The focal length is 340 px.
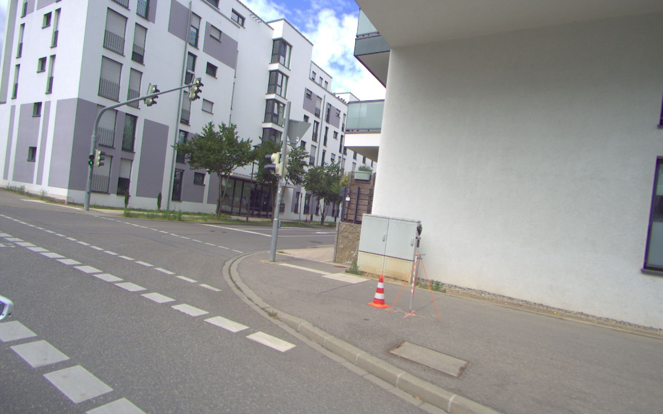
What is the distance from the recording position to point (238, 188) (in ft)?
125

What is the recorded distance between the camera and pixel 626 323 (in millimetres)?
6991

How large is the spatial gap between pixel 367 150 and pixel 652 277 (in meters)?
7.63

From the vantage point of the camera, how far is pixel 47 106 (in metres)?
21.8

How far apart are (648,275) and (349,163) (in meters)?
43.6

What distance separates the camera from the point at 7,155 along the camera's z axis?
80.7 ft

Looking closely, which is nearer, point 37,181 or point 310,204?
point 37,181

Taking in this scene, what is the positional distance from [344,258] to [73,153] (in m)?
18.9

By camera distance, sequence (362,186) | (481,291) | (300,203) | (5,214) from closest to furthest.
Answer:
1. (481,291)
2. (362,186)
3. (5,214)
4. (300,203)

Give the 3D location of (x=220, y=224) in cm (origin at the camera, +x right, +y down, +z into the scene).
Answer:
(-719, 48, 2170)

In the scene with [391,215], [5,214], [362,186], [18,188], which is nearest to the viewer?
[391,215]

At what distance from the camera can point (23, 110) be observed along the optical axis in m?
23.6

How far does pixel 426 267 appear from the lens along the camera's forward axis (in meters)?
9.16

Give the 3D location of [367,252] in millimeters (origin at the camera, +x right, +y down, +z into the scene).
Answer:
(908, 912, 9070)

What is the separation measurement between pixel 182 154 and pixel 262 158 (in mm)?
6341

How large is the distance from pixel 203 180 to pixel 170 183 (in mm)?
3235

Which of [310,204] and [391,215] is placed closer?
[391,215]

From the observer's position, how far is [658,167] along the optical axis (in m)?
6.96

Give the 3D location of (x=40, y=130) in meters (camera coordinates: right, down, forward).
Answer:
(-19.02, -5.37, 22.13)

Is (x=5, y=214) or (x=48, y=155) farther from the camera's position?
(x=48, y=155)

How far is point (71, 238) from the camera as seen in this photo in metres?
8.96

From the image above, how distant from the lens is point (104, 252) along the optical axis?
7.78m

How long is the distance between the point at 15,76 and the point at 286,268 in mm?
29434
